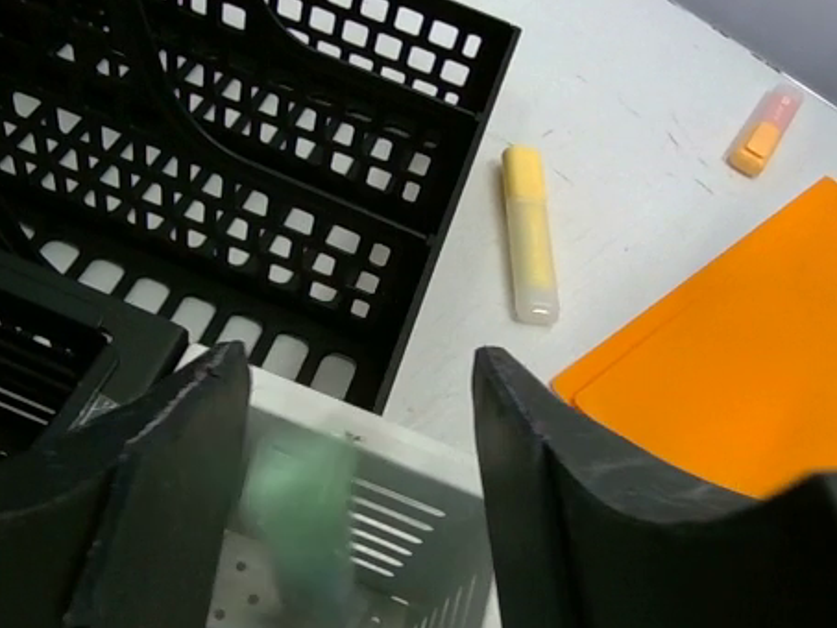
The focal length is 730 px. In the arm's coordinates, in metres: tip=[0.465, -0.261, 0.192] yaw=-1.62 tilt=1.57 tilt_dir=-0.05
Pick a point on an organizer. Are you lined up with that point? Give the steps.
Organizer: at (425, 466)
Spot straight below the gripper: (321, 466)
Gap right in the image ~ 0.025 m
Gap up in the image ~ -0.002 m
Image right, in the arm's axes = (cos(yaw), sin(yaw)) = (cos(-1.62), sin(-1.62)) = (-0.049, -0.999)
Image up, in the arm's axes = (-sin(yaw), cos(yaw)) = (0.999, -0.049)
Move = gap right * image right + gap up * image up = 0.025 * (-0.049, -0.999) + (-0.002) * (0.999, -0.049) = (-0.003, -0.025) m
New position = tip + move = (0.465, -0.261) + (-0.003, -0.025) = (0.462, -0.286) m
Distance to move = sqrt((-0.003)**2 + (-0.025)**2) = 0.025 m
Lined up (within 0.02 m)? 0.025 >= 0.02, so no
